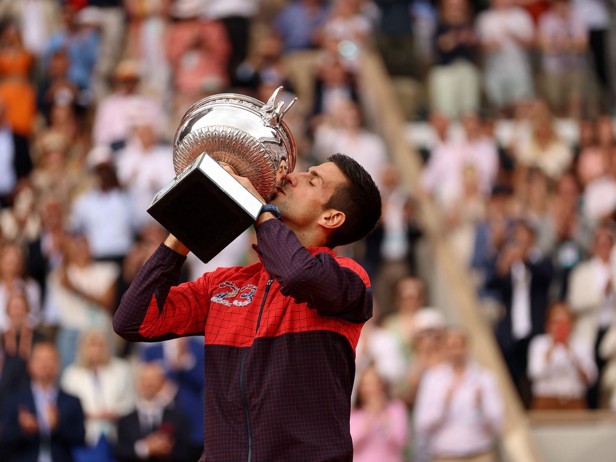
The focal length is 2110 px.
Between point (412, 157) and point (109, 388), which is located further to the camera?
point (412, 157)

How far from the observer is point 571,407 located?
17.2m

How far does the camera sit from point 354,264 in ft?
21.6

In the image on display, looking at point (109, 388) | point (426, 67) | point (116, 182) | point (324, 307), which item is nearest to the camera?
point (324, 307)

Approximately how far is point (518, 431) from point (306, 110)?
264 inches

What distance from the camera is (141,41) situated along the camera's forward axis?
2352cm

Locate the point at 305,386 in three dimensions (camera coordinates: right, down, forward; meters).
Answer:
(-0.01, 0.45, 6.16)

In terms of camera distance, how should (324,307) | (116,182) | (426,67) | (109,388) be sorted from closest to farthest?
1. (324,307)
2. (109,388)
3. (116,182)
4. (426,67)

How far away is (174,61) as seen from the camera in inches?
873

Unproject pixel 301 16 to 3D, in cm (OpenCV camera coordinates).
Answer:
(-7, -250, 2459)

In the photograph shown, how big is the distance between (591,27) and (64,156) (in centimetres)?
764

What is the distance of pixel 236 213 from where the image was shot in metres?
6.10

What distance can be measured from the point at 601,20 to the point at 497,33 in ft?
7.36

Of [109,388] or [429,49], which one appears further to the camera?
[429,49]

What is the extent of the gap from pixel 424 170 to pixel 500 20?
3.33 meters

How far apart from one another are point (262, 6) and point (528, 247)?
9.55 metres

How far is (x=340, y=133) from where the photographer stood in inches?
804

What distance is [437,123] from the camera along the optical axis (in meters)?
21.8

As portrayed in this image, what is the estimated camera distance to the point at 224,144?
21.2ft

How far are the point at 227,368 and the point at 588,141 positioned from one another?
15.7m

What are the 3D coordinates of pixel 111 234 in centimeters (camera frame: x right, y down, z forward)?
(-171, 3, 1835)

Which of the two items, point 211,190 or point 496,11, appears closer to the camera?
point 211,190

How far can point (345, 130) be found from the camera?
20.5 m
